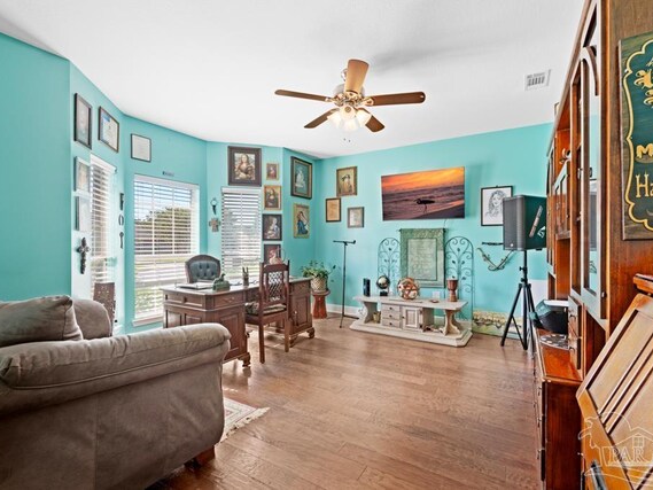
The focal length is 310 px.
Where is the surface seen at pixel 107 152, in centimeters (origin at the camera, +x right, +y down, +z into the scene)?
(-237, -101, 350)

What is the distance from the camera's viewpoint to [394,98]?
248 centimetres

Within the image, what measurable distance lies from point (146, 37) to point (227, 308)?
228 centimetres

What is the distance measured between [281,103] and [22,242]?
2.57m

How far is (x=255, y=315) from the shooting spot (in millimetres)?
3398

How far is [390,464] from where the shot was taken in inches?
68.1

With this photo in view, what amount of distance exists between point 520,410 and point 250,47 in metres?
3.42

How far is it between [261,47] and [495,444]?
126 inches

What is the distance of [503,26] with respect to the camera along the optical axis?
83.7 inches

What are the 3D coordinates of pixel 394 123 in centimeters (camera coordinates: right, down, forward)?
(87, -155, 395)

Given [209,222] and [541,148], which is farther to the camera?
[209,222]

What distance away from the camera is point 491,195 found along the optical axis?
4.18 m

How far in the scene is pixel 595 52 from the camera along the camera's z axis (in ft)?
3.63

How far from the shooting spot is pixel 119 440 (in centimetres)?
139

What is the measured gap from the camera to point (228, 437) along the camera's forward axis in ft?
6.62

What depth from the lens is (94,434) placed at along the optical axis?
52.4 inches

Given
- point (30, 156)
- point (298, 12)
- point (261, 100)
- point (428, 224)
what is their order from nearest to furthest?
point (298, 12), point (30, 156), point (261, 100), point (428, 224)

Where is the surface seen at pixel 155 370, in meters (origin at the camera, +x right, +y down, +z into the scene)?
(-0.79, 0.58, 1.48)

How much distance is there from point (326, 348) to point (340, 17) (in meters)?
3.21

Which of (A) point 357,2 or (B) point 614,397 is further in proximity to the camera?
(A) point 357,2

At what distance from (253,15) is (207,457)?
9.03 feet

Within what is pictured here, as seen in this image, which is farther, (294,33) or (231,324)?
(231,324)

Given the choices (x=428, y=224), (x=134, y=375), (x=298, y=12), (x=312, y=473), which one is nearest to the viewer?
(x=134, y=375)
